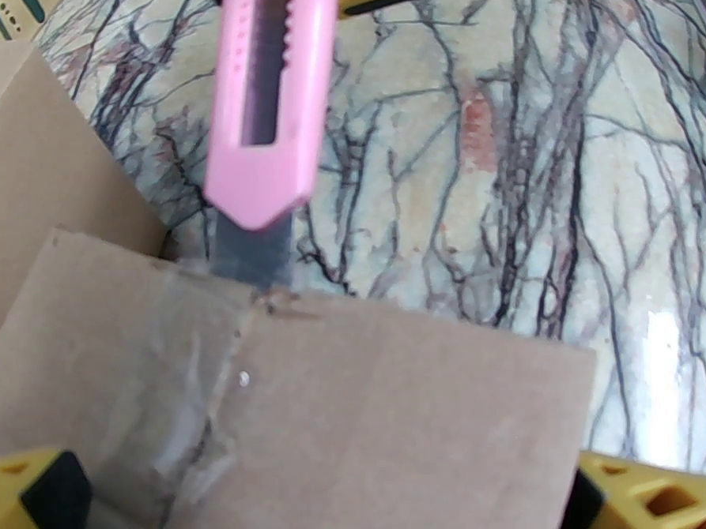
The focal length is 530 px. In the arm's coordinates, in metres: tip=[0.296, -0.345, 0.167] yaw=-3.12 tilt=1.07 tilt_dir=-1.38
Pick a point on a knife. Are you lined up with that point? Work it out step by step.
Knife: at (270, 101)
Going straight down, the gripper lands at: (286, 471)
Gap right in the picture ≈ 0.004 m
Gap up in the picture ≈ 0.072 m
Picture right, in the arm's axes = (cos(yaw), sin(yaw)) = (cos(-3.12), sin(-3.12)) = (-1.000, -0.022)
Picture up, in the arm's axes = (-sin(yaw), cos(yaw)) = (0.022, -1.000)
Move = gap right · picture right + gap up · picture up = 0.004 · (-1.000, -0.022) + 0.072 · (0.022, -1.000) = (-0.002, -0.072) m
New position = tip + move = (0.296, -0.345) + (-0.002, -0.072) = (0.294, -0.417) m
Length of the move = √((-0.002)² + (-0.072)²) = 0.072 m
Lined up (within 0.02 m)? 0.072 ≥ 0.02, so no
